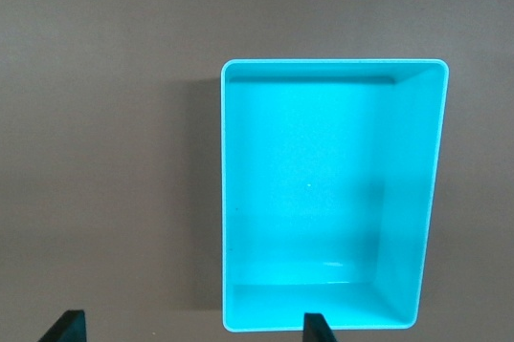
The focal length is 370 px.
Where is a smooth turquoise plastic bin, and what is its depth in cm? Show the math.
Pixel: (331, 139)
Edges: (223, 195), (432, 195)
Size in the image = 432 - 223 = 209 px
True size ≈ 25.4 cm
Depth = focal length × true size / size in the image = 370 × 25.4 / 209 = 45.0 cm
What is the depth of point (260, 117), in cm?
49.0
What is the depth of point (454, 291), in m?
0.546
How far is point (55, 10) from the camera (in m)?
0.458
